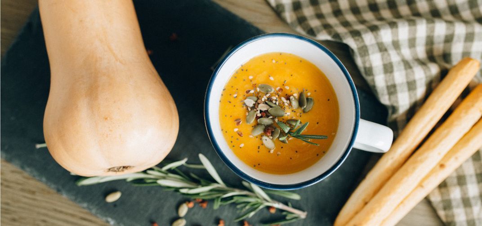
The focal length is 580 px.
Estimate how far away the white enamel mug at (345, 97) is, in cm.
36.8
